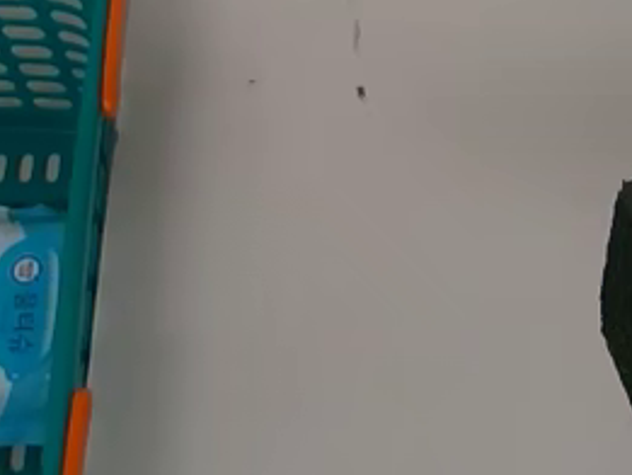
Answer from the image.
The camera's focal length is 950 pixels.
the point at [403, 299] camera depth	460 mm
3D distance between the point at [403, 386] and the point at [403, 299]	41 mm
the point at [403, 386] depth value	446 mm
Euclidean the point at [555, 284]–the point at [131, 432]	210 mm
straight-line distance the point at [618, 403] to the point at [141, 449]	217 mm
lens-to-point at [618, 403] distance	442 mm
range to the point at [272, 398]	444 mm
